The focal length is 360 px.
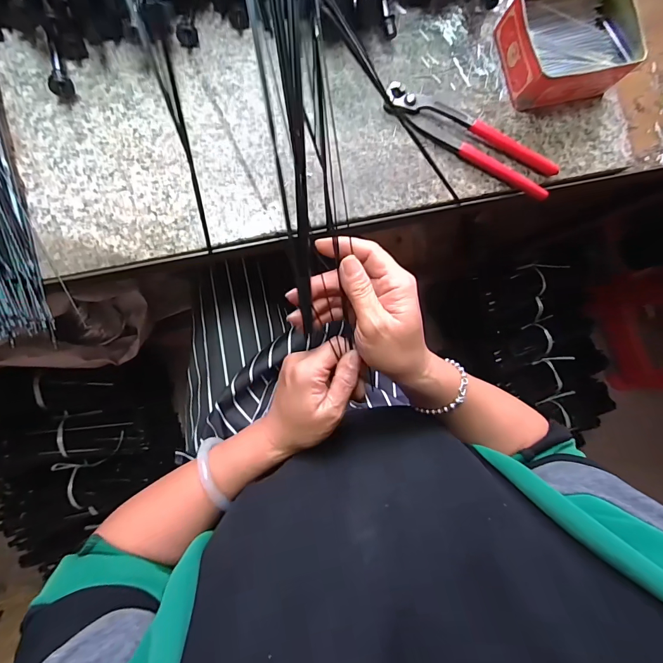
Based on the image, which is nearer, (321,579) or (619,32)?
(321,579)

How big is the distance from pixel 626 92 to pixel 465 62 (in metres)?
0.226

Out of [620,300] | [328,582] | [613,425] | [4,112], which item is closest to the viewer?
[328,582]

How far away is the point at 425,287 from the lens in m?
1.161

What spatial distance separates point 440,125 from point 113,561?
50.6cm

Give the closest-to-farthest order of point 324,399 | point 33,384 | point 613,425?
point 324,399
point 33,384
point 613,425

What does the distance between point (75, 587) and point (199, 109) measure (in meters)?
0.430

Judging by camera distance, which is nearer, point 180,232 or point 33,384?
point 180,232

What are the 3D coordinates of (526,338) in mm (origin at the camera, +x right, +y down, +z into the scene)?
(555, 21, 1028)

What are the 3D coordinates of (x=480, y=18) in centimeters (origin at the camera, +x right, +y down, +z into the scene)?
(16.2, -34.1, 39.3)

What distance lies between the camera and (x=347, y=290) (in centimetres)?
27.4

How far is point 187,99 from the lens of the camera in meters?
0.357

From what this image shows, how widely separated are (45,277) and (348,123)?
0.333 m

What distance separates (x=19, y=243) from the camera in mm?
332

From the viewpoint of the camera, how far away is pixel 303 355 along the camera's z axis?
313 mm

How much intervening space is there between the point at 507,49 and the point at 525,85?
49mm

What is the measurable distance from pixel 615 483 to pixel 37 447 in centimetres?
100.4

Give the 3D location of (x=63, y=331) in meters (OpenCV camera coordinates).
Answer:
(-0.520, -0.001, 0.701)

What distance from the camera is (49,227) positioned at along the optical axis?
1.113 feet

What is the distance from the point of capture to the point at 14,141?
0.338 m

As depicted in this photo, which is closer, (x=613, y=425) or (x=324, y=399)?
(x=324, y=399)

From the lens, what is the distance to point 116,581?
0.920ft

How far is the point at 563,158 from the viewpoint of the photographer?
1.316ft
